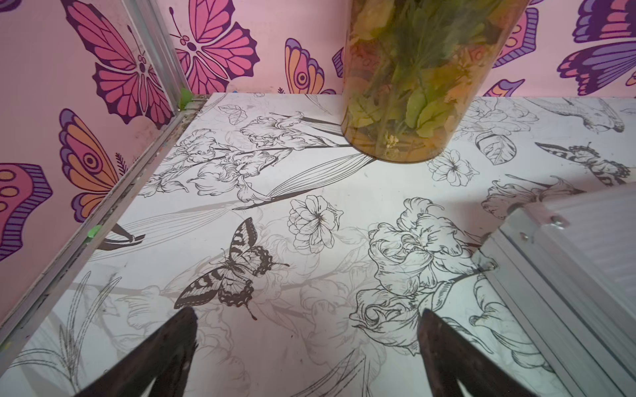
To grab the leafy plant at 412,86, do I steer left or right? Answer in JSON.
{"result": "right"}
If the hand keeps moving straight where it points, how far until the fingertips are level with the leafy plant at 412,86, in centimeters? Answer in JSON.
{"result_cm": 17.5}
